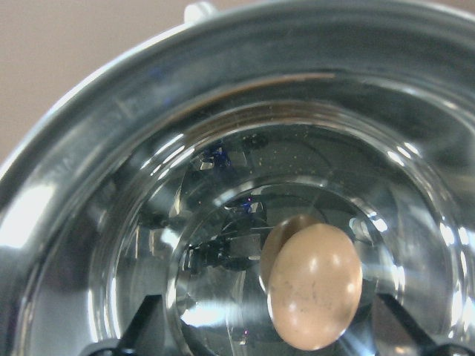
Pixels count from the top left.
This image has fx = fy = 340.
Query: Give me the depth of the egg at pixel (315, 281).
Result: Around 14.7cm.
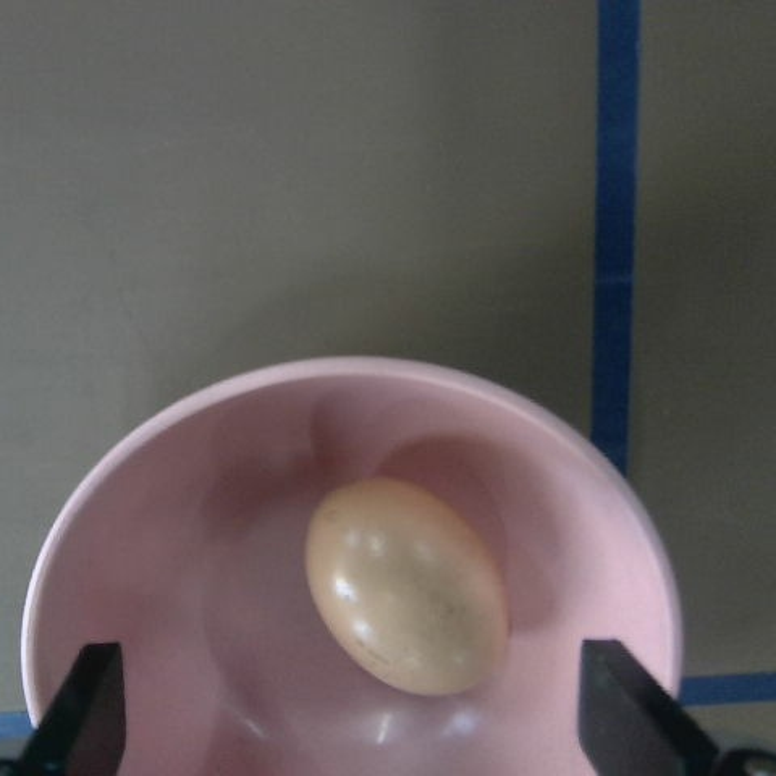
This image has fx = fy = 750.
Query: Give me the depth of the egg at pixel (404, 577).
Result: Around 17.0cm.
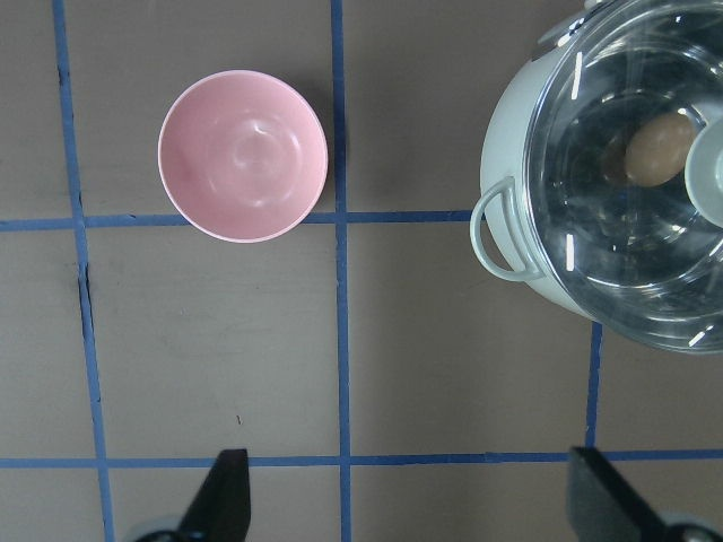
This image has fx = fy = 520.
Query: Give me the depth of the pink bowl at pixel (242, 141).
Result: Around 45.7cm.
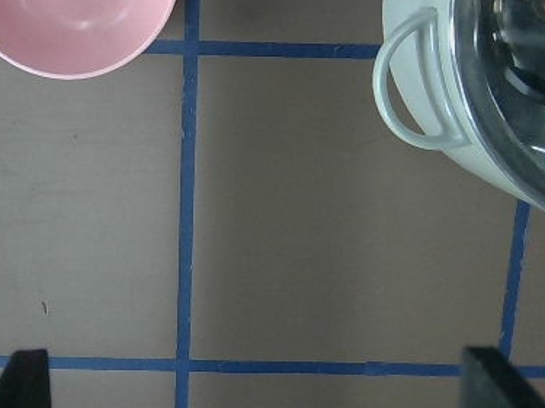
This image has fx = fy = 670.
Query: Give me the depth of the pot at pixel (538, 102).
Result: Around 41.6cm.
